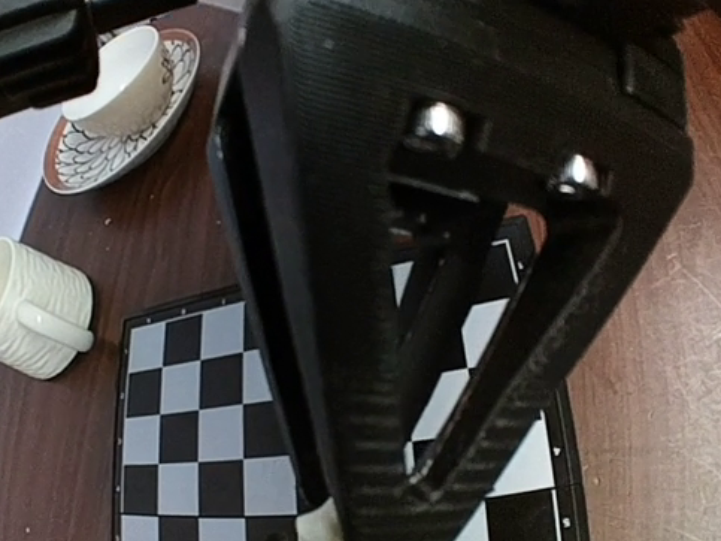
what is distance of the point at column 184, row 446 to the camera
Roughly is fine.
approximately 27 cm

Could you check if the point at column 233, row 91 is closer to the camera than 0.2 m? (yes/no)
yes

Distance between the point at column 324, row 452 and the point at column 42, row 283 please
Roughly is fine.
approximately 35 cm

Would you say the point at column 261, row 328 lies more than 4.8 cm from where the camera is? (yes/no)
yes

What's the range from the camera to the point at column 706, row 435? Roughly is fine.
approximately 20 cm

